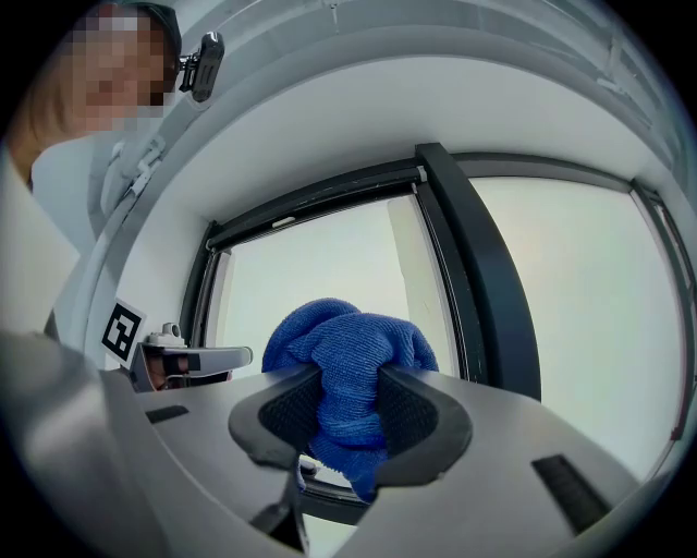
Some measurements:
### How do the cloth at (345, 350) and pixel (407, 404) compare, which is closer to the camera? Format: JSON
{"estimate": "pixel (407, 404)"}

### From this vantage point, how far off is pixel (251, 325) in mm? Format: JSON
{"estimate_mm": 493}

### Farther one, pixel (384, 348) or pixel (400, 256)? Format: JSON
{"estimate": "pixel (400, 256)"}

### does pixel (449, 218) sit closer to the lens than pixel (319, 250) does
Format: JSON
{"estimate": true}

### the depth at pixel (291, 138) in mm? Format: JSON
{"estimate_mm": 372}

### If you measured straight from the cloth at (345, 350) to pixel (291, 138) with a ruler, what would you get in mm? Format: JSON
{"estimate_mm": 547}

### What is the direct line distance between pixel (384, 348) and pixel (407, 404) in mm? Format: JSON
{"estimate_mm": 36}

